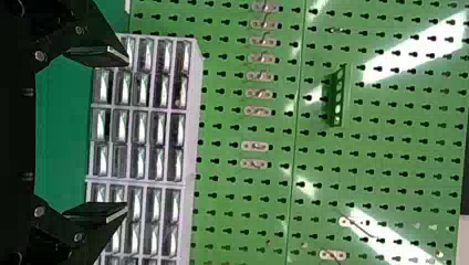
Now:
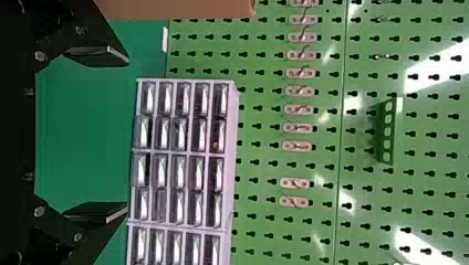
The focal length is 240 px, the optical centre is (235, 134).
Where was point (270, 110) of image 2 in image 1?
[233, 76]
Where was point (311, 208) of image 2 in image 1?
[269, 169]
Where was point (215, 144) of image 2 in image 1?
[177, 101]
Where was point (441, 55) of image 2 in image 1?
[386, 32]
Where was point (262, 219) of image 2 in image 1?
[224, 181]
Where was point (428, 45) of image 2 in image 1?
[375, 23]
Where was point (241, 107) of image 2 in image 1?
[205, 72]
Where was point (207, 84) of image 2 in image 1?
[170, 41]
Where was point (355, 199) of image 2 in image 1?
[309, 161]
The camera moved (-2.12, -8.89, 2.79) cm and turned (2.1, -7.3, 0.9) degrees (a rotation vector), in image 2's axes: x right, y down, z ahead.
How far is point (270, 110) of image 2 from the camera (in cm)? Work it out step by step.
In image 1: (233, 76)
Lens distortion: small
Without the rotation = (233, 76) rotated by (-2.1, 7.3, -0.9) degrees = (263, 85)
Shift in y = 85 - 110 = -25 px
Pixels from centre = 85 - 134 = -49 px
Depth = (focal length * move down - pixels from centre * move ahead) / shift = (240 * (-8.89) - (-49) * 2.79) / (-25) = (-2133.6 - (-136.71)) / (-25) = -1996.89 / (-25) = 79.9 cm
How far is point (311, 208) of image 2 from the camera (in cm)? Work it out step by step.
In image 1: (269, 169)
Lens distortion: small
Without the rotation = (269, 169) rotated by (-2.1, 7.3, -0.9) degrees = (302, 178)
Shift in y = 178 - 208 = -30 px
Pixels from centre = 178 - 134 = 44 px
Depth = (focal length * move down - pixels from centre * move ahead) / shift = (240 * (-8.89) - 44 * 2.79) / (-30) = (-2133.6 - 122.76) / (-30) = -2256.36 / (-30) = 75.2 cm
